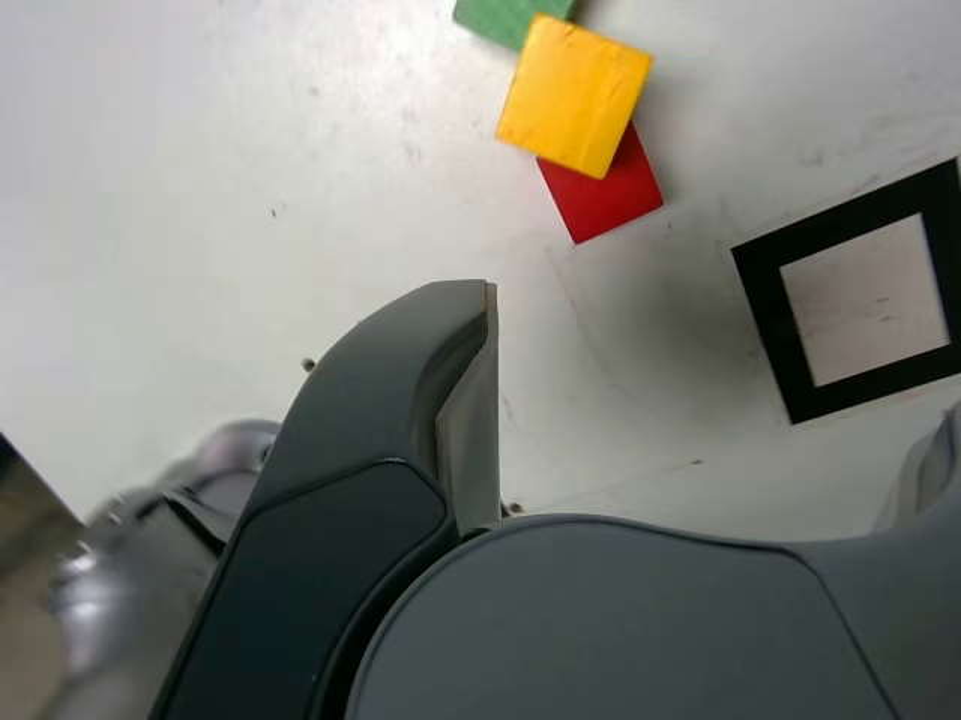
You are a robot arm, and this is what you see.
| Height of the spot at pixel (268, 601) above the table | 25 cm |
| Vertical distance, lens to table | 29 cm |
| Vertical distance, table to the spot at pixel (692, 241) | 0 cm |
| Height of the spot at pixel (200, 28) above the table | 0 cm |
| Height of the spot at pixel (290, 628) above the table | 25 cm |
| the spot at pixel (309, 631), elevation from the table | 25 cm |
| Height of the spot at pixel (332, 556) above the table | 24 cm |
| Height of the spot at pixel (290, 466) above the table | 23 cm |
